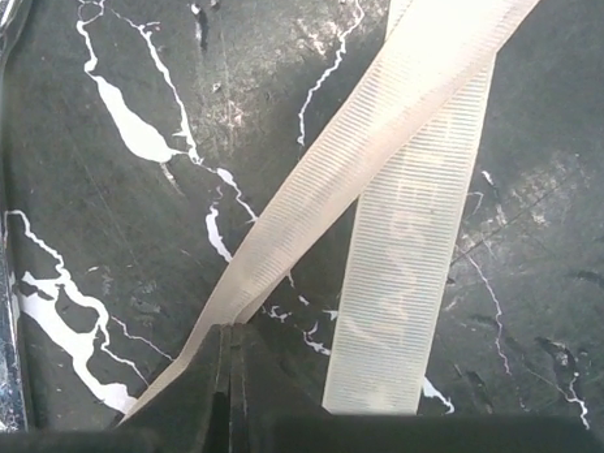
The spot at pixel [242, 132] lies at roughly 14.0 centimeters from the camera.
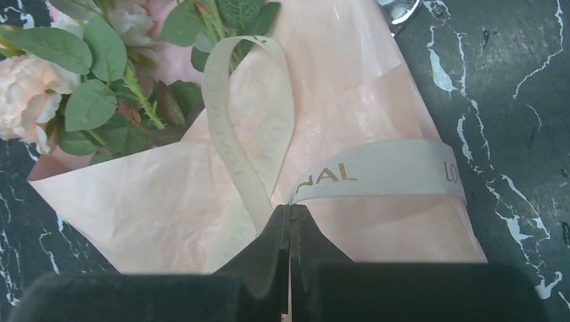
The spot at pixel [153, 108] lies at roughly 26.3 centimeters from the camera.
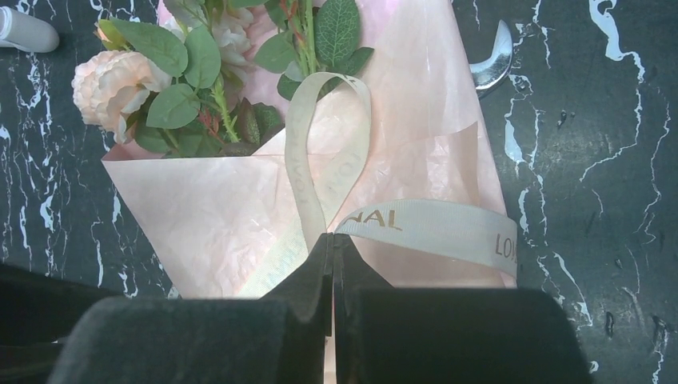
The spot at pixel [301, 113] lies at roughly 23.7 centimeters from the camera.
